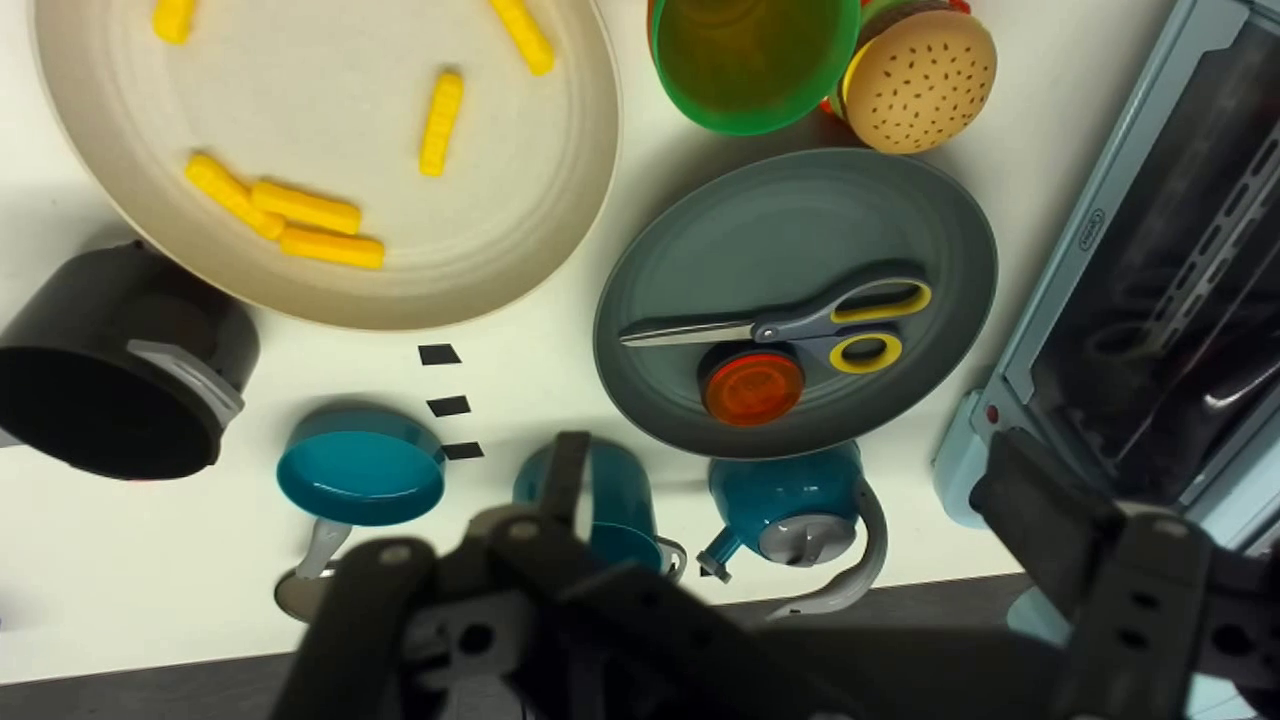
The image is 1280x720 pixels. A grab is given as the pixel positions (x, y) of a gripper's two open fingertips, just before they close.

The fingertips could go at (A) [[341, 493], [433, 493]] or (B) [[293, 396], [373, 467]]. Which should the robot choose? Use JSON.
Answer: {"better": "B", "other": "finger_hits_object"}

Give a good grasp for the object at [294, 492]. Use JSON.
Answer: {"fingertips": [[367, 468], [453, 432]]}

